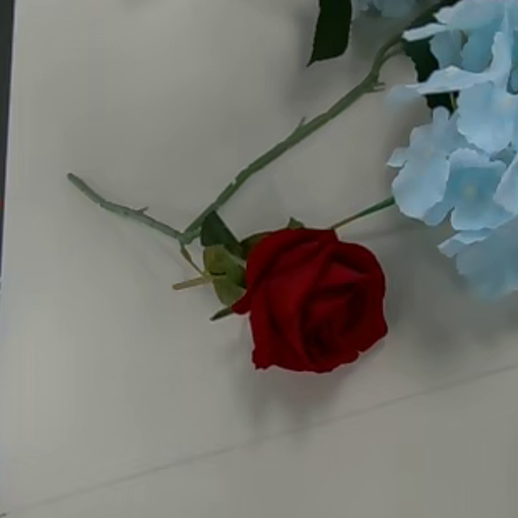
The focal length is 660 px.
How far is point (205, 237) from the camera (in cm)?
39.5
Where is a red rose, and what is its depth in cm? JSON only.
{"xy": [317, 300], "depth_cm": 32.7}
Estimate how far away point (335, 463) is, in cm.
35.4
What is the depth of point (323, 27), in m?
0.438
